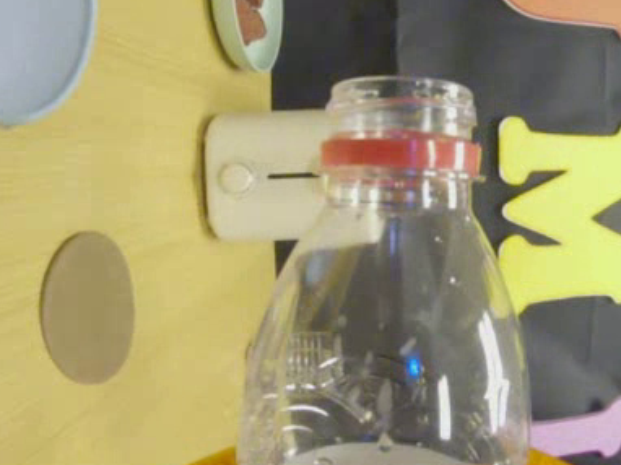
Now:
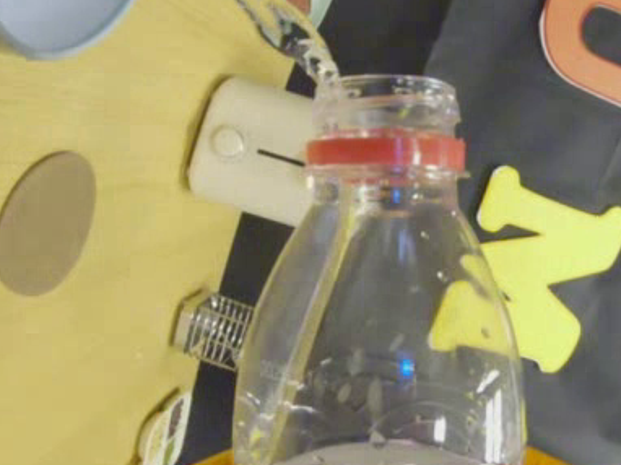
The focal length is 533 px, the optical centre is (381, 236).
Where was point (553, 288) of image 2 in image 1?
[598, 218]
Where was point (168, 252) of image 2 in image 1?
[217, 304]
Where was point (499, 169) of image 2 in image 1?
[505, 122]
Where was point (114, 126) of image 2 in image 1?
[119, 194]
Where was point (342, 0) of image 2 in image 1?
[292, 11]
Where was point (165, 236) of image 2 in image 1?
[208, 289]
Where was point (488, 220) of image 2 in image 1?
[511, 173]
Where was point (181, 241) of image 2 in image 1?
[226, 289]
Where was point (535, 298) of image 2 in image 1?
[584, 233]
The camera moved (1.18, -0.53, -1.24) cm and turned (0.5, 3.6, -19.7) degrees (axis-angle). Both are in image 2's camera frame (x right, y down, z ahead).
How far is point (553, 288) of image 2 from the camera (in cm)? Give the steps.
Same point in image 1: (598, 218)
Lens distortion: too large to triangulate
Depth ≈ 89.1 cm
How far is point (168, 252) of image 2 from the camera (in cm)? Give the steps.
Same point in image 1: (217, 304)
Lens distortion: too large to triangulate
Depth ≈ 52.2 cm
